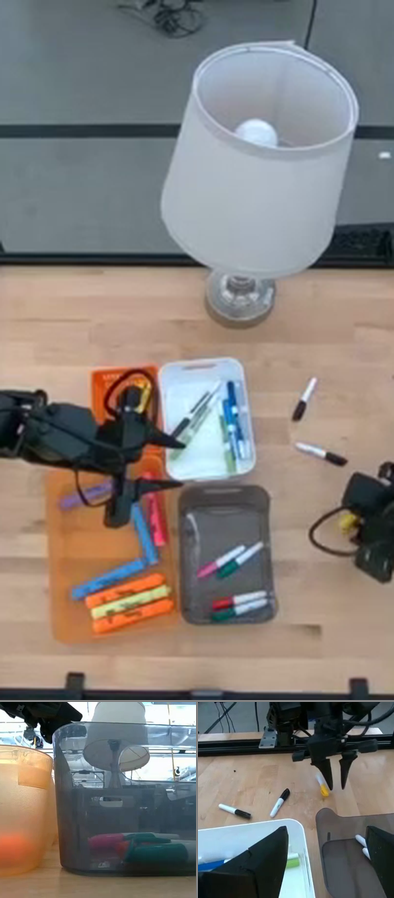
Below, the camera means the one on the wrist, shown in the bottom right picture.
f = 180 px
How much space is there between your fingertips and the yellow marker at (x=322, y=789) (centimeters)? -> The distance separating the yellow marker at (x=322, y=789) from the fingertips is 31.9 cm.
